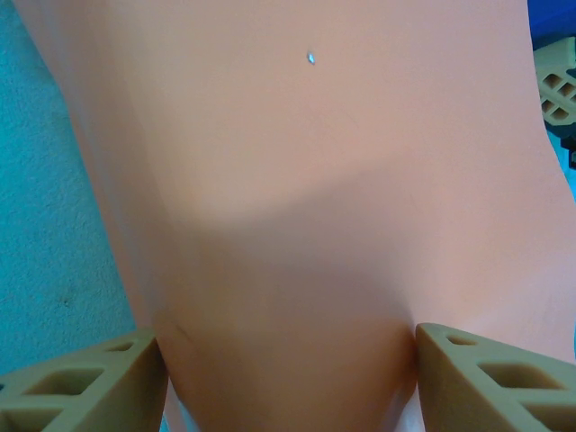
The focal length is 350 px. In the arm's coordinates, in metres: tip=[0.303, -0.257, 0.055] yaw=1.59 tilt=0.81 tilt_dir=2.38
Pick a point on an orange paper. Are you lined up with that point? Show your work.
Orange paper: at (306, 180)
Spot straight below the gripper: (287, 341)
Error right in the image ≈ -0.007 m (as if seen from straight overhead; perspective puts the point's pixel right of the landing spot)
Error up in the image ≈ 0.040 m
Image right, in the arm's axes = (cos(yaw), sin(yaw)) = (cos(1.59), sin(1.59)) = (-0.019, 1.000)
Image up, in the arm's axes = (-sin(yaw), cos(yaw)) = (-1.000, -0.019)
Move = error right * image right + error up * image up = -0.007 * (-0.019, 1.000) + 0.040 * (-1.000, -0.019) = (-0.040, -0.008) m
Target = tip + move = (0.303, -0.257) + (-0.040, -0.008) = (0.263, -0.265) m
Length of the move = sqrt((-0.040)^2 + (-0.008)^2) = 0.041 m
Lined up (within 0.02 m)? 0.041 >= 0.02, so no
